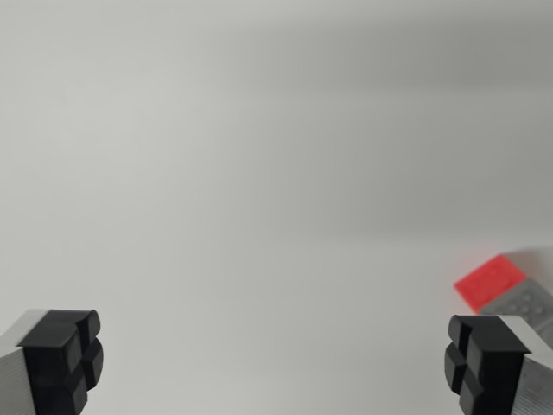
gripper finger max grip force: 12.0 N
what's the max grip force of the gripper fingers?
the max grip force is 12.0 N.
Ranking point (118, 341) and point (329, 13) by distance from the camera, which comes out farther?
point (118, 341)
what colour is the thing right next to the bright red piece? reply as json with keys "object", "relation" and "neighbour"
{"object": "red piece", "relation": "next to", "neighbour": "grey studded piece"}
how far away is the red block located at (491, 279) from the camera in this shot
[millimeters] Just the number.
409
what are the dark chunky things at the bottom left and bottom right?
gripper fingers
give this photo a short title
open gripper over a pale surface
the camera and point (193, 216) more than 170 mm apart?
Yep
